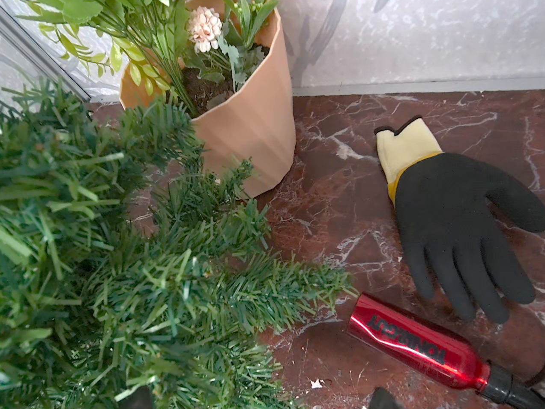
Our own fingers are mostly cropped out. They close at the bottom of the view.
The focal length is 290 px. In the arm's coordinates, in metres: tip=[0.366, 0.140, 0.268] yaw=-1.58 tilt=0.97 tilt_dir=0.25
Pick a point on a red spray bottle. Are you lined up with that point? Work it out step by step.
Red spray bottle: at (416, 344)
Where the gripper would land if lowered straight down: (340, 392)
Offset right in the picture ≈ 0.078 m
Offset up in the picture ≈ 0.038 m
Picture right, in the arm's axes = (cos(yaw), sin(yaw)) = (cos(-1.58), sin(-1.58)) = (-0.009, -1.000)
Picture up, in the arm's axes = (-sin(yaw), cos(yaw)) = (1.000, -0.009)
Move = offset right × picture right + offset up × picture up = 0.078 × (-0.009, -1.000) + 0.038 × (1.000, -0.009) = (0.037, -0.078) m
New position = tip + move = (0.366, 0.140) + (0.037, -0.078) = (0.403, 0.062) m
Length of the move = √(0.037² + (-0.078)²) = 0.086 m
Lined up (within 0.02 m)? 0.086 ≥ 0.02, so no
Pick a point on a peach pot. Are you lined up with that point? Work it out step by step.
Peach pot: at (247, 121)
Where the gripper would land if lowered straight down: (340, 392)
Offset right in the picture ≈ -0.052 m
Offset up in the picture ≈ 0.235 m
Picture right, in the arm's axes = (cos(yaw), sin(yaw)) = (cos(-1.58), sin(-1.58)) = (-0.009, -1.000)
Picture up, in the arm's axes = (-sin(yaw), cos(yaw)) = (1.000, -0.009)
Move = offset right × picture right + offset up × picture up = -0.052 × (-0.009, -1.000) + 0.235 × (1.000, -0.009) = (0.235, 0.050) m
New position = tip + move = (0.366, 0.140) + (0.235, 0.050) = (0.601, 0.190) m
Length of the move = √(0.235² + 0.050²) = 0.240 m
Lined up (within 0.02 m)? 0.240 ≥ 0.02, so no
